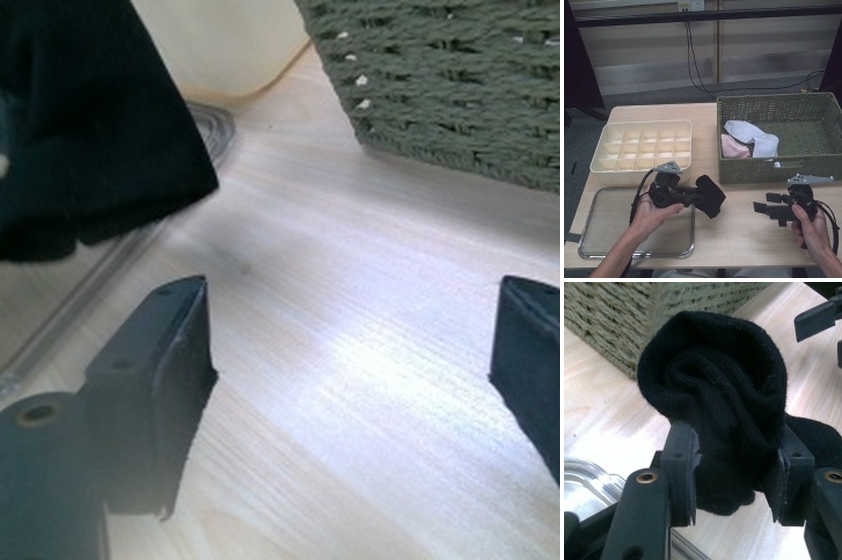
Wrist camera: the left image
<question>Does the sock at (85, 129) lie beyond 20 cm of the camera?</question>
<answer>No</answer>
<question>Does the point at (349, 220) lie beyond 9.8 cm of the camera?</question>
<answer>Yes</answer>
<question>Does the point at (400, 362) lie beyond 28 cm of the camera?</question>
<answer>No</answer>
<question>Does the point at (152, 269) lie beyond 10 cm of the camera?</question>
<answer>Yes</answer>
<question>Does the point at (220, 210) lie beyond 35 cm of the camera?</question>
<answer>No</answer>
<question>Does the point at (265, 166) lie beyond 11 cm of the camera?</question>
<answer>Yes</answer>
